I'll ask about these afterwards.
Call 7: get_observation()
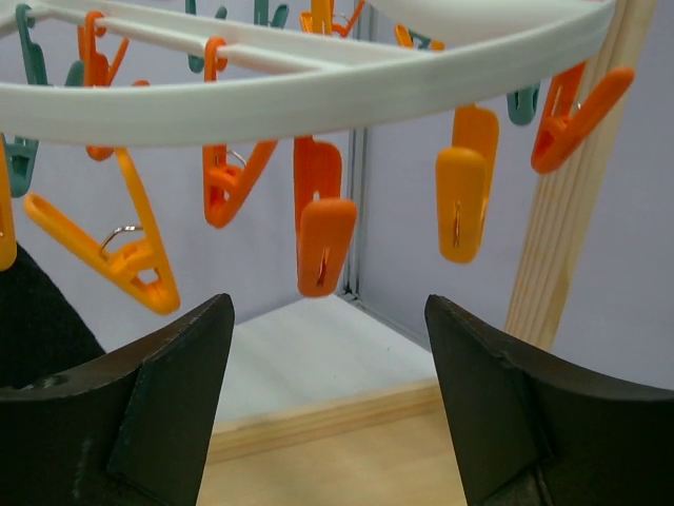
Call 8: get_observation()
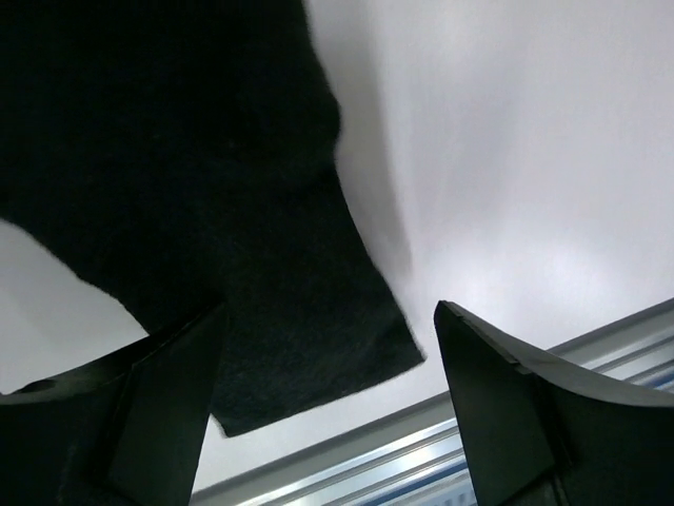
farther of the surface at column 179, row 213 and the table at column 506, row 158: The table at column 506, row 158.
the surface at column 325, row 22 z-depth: 110 millimetres.
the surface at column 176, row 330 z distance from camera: 108 millimetres.
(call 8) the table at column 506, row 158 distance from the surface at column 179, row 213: 116 millimetres.
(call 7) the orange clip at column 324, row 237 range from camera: 124 millimetres.
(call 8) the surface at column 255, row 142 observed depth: 118 millimetres.
